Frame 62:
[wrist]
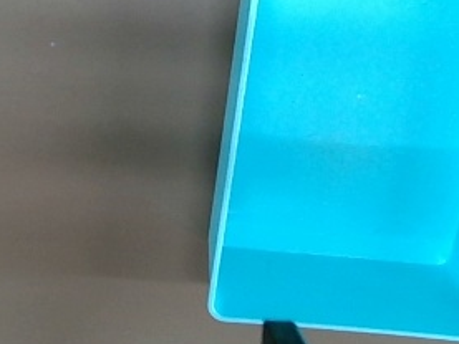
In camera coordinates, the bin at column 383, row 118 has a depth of 57 cm.
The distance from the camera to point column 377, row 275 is 60 cm.
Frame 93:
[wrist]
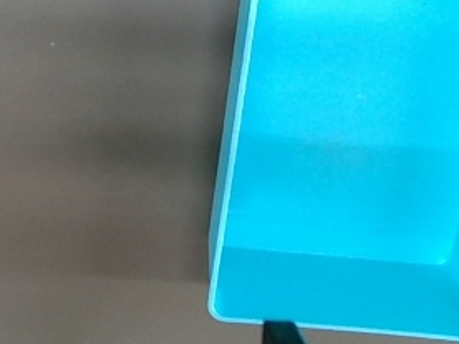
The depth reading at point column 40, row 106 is 53 cm.
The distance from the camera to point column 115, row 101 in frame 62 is 54 cm.
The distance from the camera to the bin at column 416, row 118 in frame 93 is 58 cm.
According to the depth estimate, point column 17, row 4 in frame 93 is 49 cm from the camera.
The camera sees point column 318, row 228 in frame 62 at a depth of 60 cm.
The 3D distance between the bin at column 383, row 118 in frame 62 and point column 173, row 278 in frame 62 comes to 24 cm.
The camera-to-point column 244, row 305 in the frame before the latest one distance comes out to 53 cm.
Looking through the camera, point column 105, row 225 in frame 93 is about 58 cm away.
